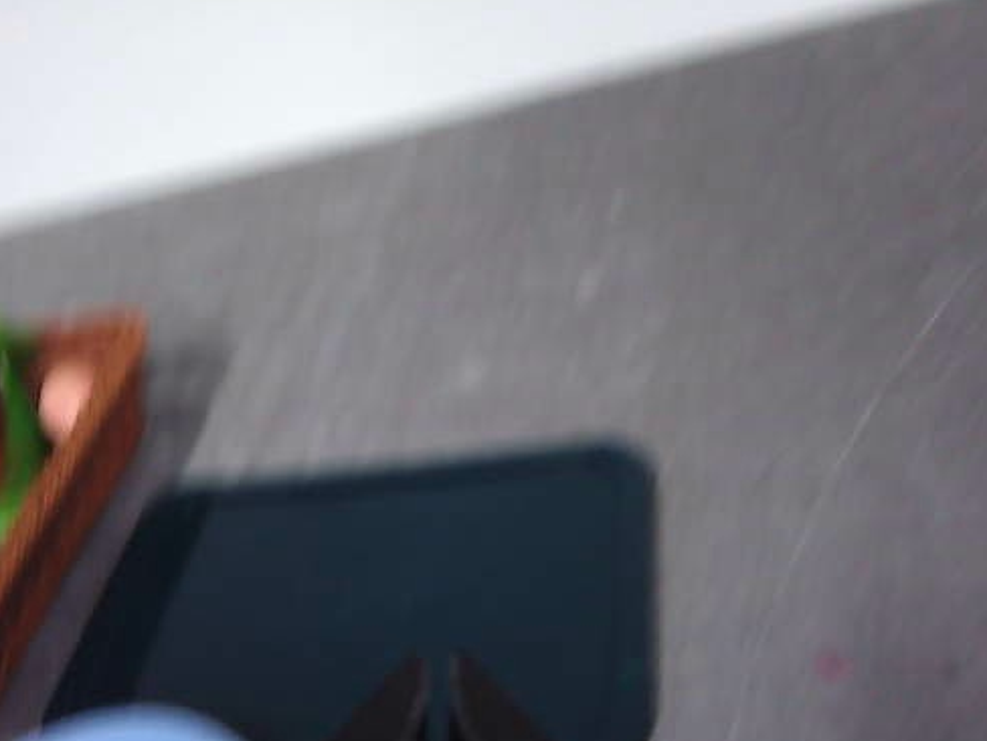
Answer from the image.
What's the remaining forward stroke to the tray seen at (399, 584) in metres? Roughly is fine. Format: JSON
Answer: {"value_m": 0.25}
In this picture, the tray seen at (399, 584) is left of the gripper or right? Format: JSON
Answer: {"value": "left"}
